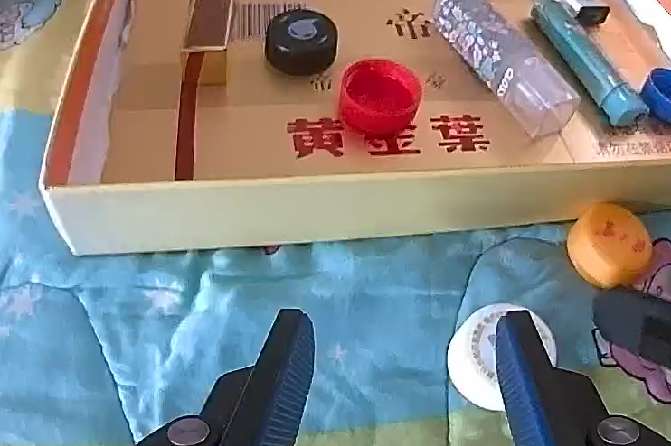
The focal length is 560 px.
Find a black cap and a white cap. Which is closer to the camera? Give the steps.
Black cap: at (300, 43), depth ≈ 21.3 cm
White cap: at (471, 349), depth ≈ 14.8 cm
Comparison: 14.8 < 21.3
Closer: white cap
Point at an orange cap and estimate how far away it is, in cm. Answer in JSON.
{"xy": [607, 244], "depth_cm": 18.1}
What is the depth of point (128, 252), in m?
0.154
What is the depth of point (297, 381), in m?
0.105
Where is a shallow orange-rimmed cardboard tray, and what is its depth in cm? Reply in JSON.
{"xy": [155, 158], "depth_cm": 18.1}
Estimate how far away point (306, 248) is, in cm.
17.1
